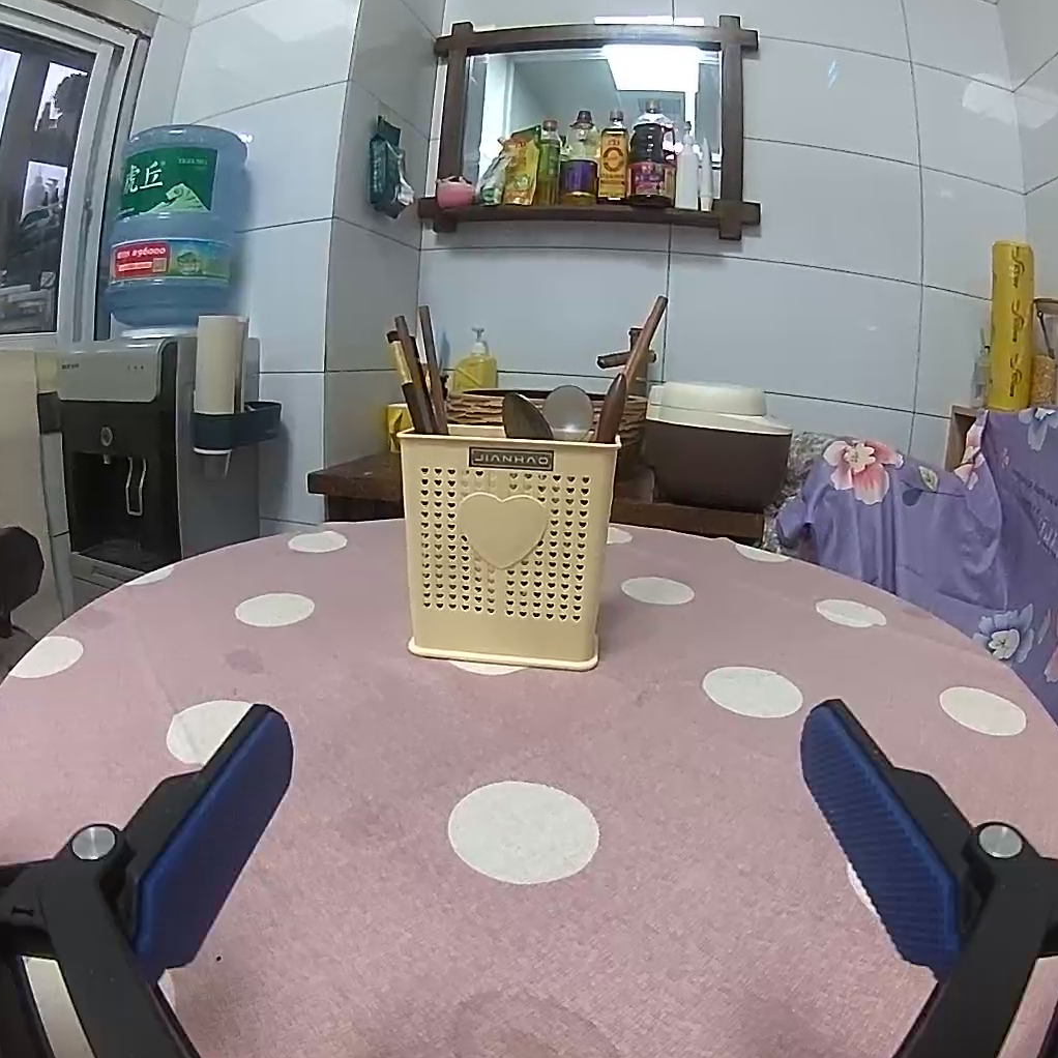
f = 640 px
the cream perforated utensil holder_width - 13.0 cm
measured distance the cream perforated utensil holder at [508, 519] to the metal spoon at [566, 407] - 9.7 cm
